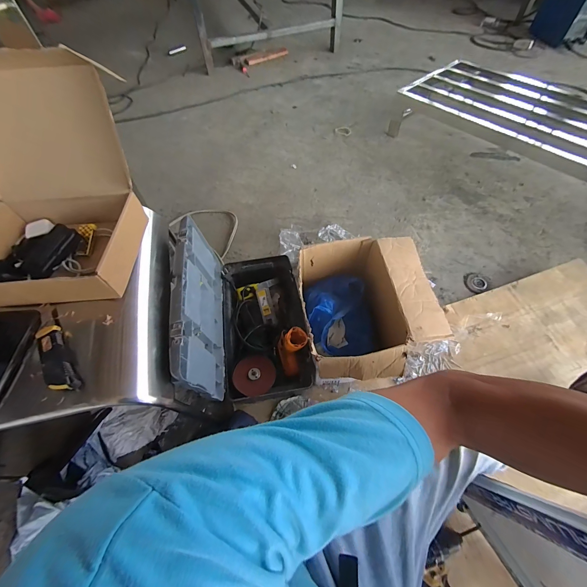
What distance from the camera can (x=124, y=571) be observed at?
0.12 meters

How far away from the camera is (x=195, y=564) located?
0.13m

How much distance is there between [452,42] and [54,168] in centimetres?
262.2

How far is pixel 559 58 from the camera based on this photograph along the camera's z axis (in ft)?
5.91

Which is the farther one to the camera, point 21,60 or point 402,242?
point 402,242

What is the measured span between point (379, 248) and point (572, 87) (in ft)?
6.78

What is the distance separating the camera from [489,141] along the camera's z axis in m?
1.40

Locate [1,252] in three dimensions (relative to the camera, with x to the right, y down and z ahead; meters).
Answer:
(-0.567, -0.079, 0.554)

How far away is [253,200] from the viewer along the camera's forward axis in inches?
48.72

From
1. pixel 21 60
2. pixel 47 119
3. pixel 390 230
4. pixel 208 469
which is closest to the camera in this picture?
pixel 208 469

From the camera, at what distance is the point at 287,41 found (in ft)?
6.48

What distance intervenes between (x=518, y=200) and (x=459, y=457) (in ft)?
3.89

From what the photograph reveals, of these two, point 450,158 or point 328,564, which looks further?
point 450,158

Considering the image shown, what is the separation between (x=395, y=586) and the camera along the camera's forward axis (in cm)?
36.6

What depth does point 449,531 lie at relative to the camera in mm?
591

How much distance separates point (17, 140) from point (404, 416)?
0.79 meters

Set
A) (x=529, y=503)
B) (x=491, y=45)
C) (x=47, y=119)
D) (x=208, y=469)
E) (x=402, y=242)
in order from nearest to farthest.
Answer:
(x=208, y=469) < (x=529, y=503) < (x=47, y=119) < (x=402, y=242) < (x=491, y=45)

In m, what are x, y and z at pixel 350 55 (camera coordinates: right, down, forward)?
(0.396, -1.645, 1.969)

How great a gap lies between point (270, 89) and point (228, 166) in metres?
0.80

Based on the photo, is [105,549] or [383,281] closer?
[105,549]

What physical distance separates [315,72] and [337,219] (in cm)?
133.6

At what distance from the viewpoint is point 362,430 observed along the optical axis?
0.20 meters

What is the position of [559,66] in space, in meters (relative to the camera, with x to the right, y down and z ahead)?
(1.659, -1.415, 1.782)
